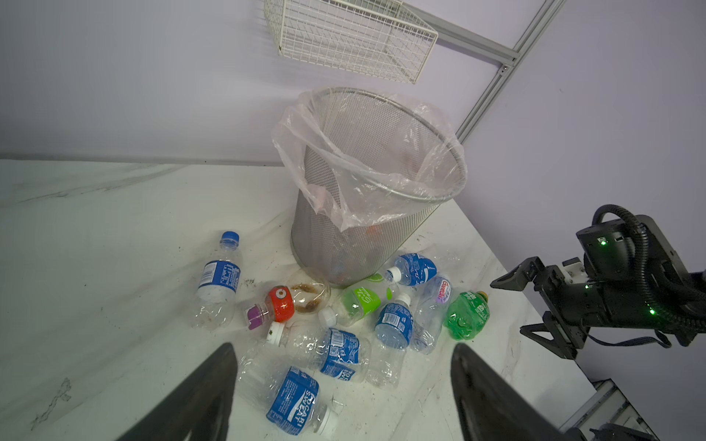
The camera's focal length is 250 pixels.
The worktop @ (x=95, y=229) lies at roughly 42.8 centimeters from the camera.
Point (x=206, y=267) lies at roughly 40.2 centimeters from the camera.
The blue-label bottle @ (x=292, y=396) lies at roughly 32.1 centimeters from the camera.
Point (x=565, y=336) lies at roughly 37.3 centimeters from the camera.
